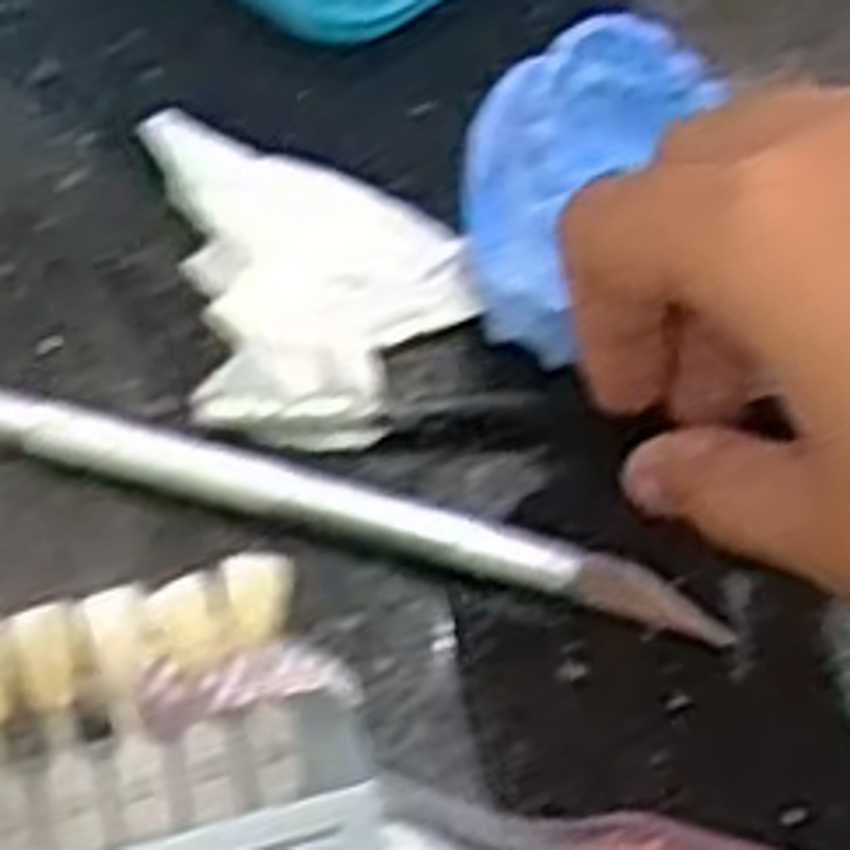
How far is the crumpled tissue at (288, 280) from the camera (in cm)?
35.4
